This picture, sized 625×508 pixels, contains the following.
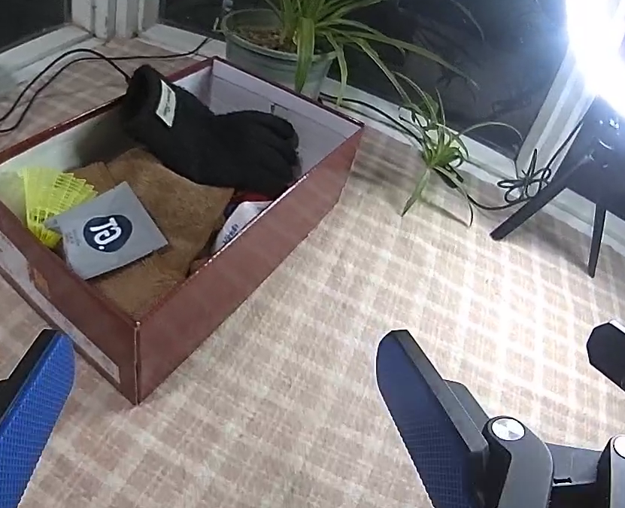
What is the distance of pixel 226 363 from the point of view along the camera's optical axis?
335mm

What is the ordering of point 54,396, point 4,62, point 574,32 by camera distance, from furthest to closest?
1. point 4,62
2. point 574,32
3. point 54,396

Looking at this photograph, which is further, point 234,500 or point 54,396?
point 234,500

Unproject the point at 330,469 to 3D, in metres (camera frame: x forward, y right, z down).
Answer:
(0.300, 0.018, 0.150)

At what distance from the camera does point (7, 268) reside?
0.29 metres

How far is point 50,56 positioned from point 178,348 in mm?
532

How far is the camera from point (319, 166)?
36.5cm

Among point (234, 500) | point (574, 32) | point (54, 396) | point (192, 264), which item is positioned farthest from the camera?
point (574, 32)

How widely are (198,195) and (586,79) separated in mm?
499

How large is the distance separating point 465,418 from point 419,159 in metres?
0.56

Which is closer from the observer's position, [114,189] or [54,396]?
[54,396]

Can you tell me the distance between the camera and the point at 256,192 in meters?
0.42

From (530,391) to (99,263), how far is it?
15.23 inches

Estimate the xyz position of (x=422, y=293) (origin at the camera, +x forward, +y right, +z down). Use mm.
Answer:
(441, 107, 39)

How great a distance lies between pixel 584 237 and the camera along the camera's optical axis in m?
0.60

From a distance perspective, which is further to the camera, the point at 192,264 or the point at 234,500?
the point at 192,264

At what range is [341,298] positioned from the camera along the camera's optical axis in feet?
1.35

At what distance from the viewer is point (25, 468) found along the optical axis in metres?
0.07

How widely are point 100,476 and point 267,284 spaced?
0.21 m

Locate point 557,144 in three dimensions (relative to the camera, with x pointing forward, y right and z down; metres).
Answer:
(0.558, 0.341, -0.137)

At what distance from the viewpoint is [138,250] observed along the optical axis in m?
0.30

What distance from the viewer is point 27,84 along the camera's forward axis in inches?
20.11

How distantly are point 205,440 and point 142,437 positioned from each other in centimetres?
4.2
